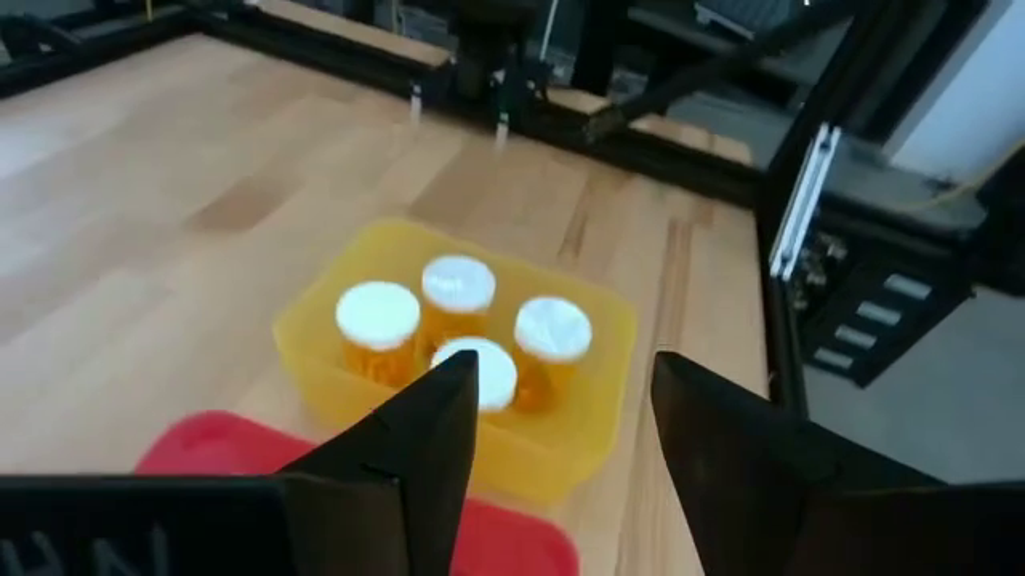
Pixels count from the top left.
I need the width of the white cap at (x=378, y=304). Answer: It measures about 4.4 cm.
Which is closer to the camera if you compare the yellow bin at (x=542, y=450) and the white cap at (x=378, y=304)? Answer: The yellow bin.
